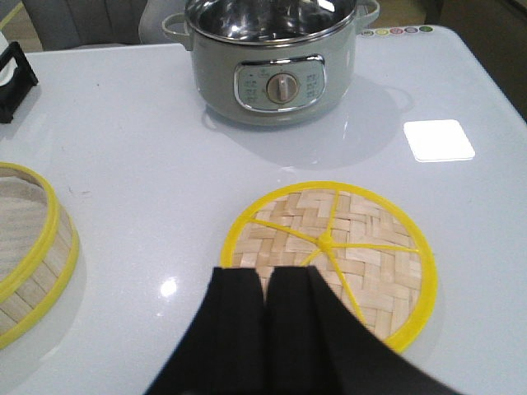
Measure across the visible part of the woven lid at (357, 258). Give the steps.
Physical size ≈ 21.4 cm
Edges: (247, 208), (435, 294)
Size in the image = √((435 − 247)² + (294 − 208)²) = 207 px
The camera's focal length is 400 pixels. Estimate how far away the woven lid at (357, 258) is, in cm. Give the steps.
Depth = focal length × physical size ÷ size in the image = 400 × 21.4 ÷ 207 = 41.4 cm
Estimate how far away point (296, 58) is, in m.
0.506
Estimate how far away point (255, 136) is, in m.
0.597
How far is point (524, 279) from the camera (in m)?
0.417
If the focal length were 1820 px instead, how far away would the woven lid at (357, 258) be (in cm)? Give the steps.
Depth = focal length × physical size ÷ size in the image = 1820 × 21.4 ÷ 207 = 188.2 cm
